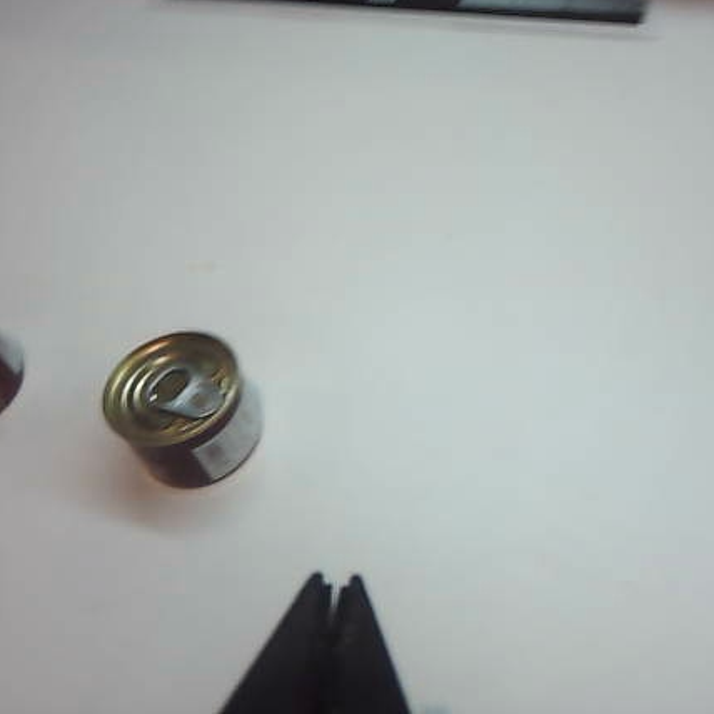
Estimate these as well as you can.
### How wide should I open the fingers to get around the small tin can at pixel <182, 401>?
0.065 metres

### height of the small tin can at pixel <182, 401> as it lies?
0.037 metres

